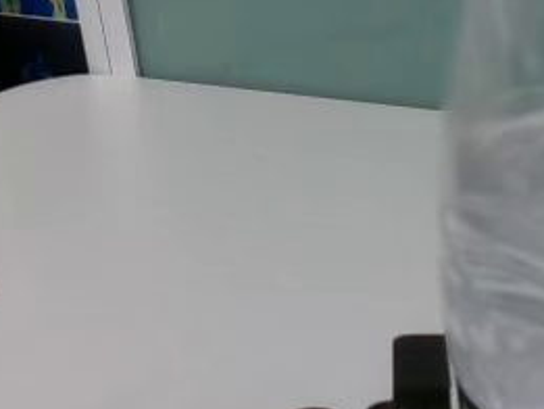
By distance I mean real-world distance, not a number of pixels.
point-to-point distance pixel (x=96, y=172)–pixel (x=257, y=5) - 6.1 inches.
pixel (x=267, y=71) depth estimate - 30.5 inches.
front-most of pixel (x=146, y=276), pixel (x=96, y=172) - Pixel (x=146, y=276).
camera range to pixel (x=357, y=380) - 17.1 inches.
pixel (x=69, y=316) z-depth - 20.3 inches.
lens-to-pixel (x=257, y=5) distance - 29.9 inches.
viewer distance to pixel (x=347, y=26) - 28.5 inches.
